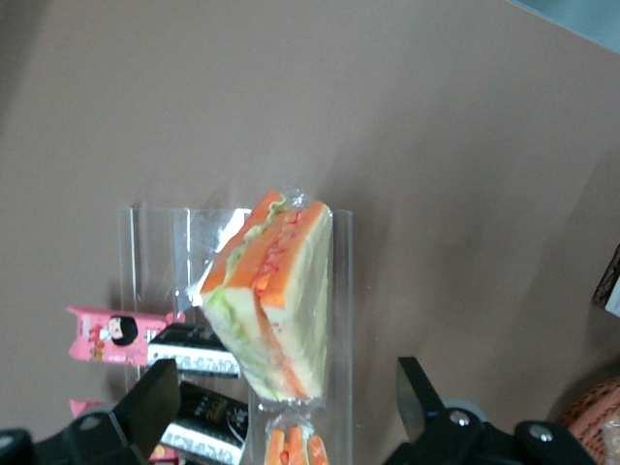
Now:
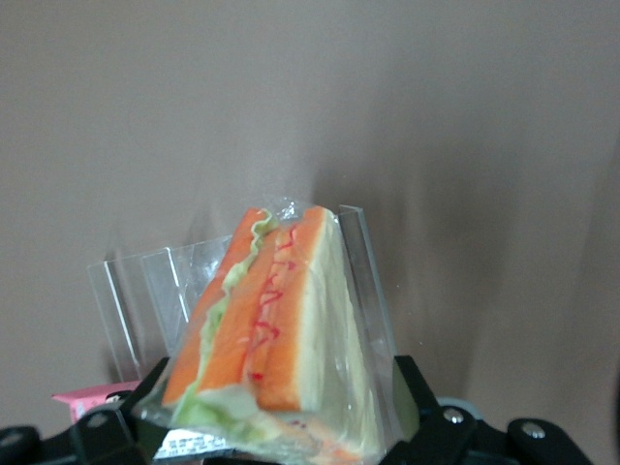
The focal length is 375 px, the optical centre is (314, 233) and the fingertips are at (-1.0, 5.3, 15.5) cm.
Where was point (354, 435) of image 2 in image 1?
[308, 358]
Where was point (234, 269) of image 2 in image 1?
[253, 229]
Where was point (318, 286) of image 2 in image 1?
[308, 251]
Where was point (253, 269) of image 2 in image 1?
[265, 233]
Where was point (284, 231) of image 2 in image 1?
[292, 212]
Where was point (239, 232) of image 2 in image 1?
[260, 205]
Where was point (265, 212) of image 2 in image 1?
[281, 197]
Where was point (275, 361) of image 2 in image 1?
[274, 282]
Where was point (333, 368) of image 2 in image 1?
[306, 309]
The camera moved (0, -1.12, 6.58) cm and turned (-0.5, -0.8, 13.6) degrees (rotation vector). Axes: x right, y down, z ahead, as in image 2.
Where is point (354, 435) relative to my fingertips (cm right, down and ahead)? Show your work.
Same point in image 1: (308, 358)
Lens distortion: small
Without the rotation = (308, 358) rotated by (0.5, 0.8, -13.6) degrees = (342, 352)
Disparity in y = 352 - 435 = -83 px
Pixels from centre = 352 - 233 = 119 px
Depth = (focal length * move down - pixels from centre * move ahead) / disparity = (375 * (-1.12) - 119 * 6.58) / (-83) = (-420 - 783.02) / (-83) = -1203.02 / (-83) = 14.5 cm
Right of the camera = (x - centre x) * depth / focal length = (354 - 314) * 14.5 / 375 = 1.5 cm
Down from the camera = (y - centre y) * depth / focal length = (435 - 233) * 14.5 / 375 = 7.8 cm
Offset = (right, down, depth) - fingertips = (1.5, 7.8, 14.5) - (-1.0, 5.3, 15.5) = (2.5, 2.5, -1.0) cm
Between the fingers? no
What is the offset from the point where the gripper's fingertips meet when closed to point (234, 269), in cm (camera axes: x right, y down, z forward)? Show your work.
Same point in image 1: (253, 229)
Lens distortion: small
Without the rotation = (253, 229) rotated by (0.5, 0.8, -13.6) degrees = (259, 240)
Disparity in y = 240 - 269 = -29 px
Pixels from centre = 240 - 233 = 7 px
Depth = (focal length * move down - pixels from centre * move ahead) / disparity = (375 * (-1.12) - 7 * 6.58) / (-29) = (-420 - 46.06) / (-29) = -466.06 / (-29) = 16.1 cm
Right of the camera = (x - centre x) * depth / focal length = (234 - 314) * 16.1 / 375 = -3.4 cm
Down from the camera = (y - centre y) * depth / focal length = (269 - 233) * 16.1 / 375 = 1.5 cm
Offset = (right, down, depth) - fingertips = (-3.4, 1.5, 16.1) - (-1.0, 5.3, 15.5) = (-2.4, -3.8, 0.6) cm
Between the fingers? no
